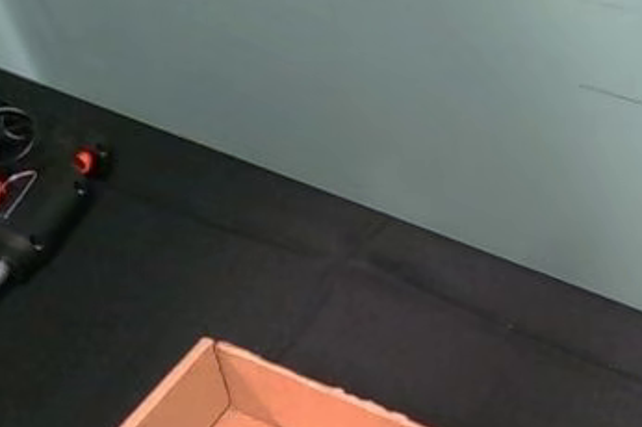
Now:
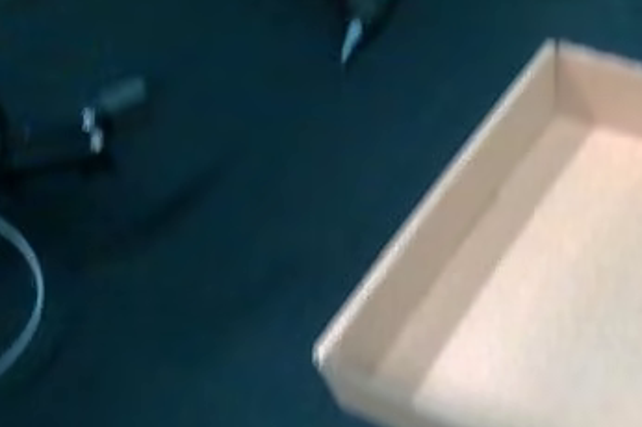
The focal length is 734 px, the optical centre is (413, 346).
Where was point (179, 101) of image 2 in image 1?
out of view
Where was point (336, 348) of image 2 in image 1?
out of view
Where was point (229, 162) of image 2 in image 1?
out of view
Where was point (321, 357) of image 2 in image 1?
out of view
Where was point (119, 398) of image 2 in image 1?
out of view
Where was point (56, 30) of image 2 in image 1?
out of view
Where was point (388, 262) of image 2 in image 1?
out of view
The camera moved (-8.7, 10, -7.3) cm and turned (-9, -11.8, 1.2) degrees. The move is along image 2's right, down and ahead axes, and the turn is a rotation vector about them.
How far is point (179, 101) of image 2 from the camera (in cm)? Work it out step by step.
Match in image 1: out of view, so can't triangulate
Depth ≈ 43.5 cm
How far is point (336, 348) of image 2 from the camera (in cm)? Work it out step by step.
Match in image 1: out of view, so can't triangulate
Depth ≈ 28.3 cm
